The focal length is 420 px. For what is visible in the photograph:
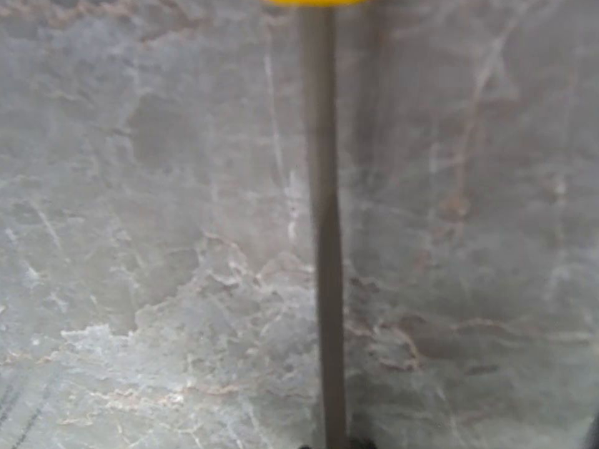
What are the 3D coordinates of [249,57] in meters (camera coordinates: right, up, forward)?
(-0.007, 0.023, 0.062)

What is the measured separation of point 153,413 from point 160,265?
52mm

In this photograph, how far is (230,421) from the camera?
0.353ft

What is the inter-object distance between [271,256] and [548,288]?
0.046 metres

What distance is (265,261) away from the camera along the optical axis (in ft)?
0.258

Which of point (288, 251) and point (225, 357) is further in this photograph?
point (225, 357)

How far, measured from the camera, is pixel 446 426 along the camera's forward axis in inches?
3.12

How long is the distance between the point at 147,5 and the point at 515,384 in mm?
82

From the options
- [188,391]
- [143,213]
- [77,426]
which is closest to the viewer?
[143,213]

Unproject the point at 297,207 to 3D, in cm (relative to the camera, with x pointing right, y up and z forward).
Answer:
(0.0, 0.3, 7.0)

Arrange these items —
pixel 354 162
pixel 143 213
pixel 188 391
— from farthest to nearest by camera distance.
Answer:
pixel 188 391, pixel 143 213, pixel 354 162

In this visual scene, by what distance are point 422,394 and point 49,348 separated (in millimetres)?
106

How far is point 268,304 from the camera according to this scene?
0.083 metres

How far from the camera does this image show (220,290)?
0.285 ft

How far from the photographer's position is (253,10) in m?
0.059

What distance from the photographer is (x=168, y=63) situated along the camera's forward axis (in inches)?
2.67

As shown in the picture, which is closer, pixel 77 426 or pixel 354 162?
pixel 354 162

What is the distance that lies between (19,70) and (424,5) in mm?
73

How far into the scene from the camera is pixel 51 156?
0.089m

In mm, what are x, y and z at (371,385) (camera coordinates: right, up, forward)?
(15, -30, 82)

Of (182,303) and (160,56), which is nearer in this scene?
(160,56)

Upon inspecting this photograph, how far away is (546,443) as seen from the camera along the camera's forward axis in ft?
0.236

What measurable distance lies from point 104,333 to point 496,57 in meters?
0.106
